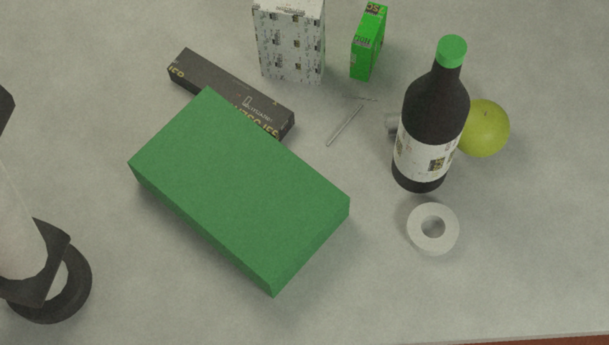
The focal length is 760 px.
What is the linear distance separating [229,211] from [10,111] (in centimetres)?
42.4

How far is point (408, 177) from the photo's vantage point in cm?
99.5

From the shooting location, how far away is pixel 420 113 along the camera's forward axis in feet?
2.80

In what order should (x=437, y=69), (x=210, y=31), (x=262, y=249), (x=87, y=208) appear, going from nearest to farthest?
(x=437, y=69), (x=262, y=249), (x=87, y=208), (x=210, y=31)

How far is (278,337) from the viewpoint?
95.8 cm

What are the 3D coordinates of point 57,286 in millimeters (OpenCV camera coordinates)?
(-303, 140, 939)

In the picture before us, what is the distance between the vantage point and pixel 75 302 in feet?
3.12

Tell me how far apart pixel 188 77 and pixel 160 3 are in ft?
0.54

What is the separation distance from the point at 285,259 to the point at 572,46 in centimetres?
54.0

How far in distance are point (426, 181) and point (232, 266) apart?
27.6cm

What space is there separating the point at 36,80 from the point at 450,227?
0.63 metres

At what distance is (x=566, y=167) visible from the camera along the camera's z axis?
3.415 ft

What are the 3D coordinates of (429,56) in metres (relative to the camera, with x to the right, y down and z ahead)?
(0.183, -0.170, 1.117)

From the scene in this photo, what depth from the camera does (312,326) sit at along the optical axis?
96.3 cm

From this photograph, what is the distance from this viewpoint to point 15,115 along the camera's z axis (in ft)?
3.59

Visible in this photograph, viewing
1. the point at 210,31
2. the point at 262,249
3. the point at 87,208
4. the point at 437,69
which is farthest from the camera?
the point at 210,31

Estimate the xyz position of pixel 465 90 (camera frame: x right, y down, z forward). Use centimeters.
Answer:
(18.0, -9.1, 85.5)

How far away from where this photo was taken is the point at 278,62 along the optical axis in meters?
1.07

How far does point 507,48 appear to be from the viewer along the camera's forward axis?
3.672 ft

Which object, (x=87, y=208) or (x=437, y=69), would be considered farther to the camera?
(x=87, y=208)

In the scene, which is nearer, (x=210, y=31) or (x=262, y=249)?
(x=262, y=249)

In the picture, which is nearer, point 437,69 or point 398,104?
point 437,69

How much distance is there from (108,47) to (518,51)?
0.60 metres
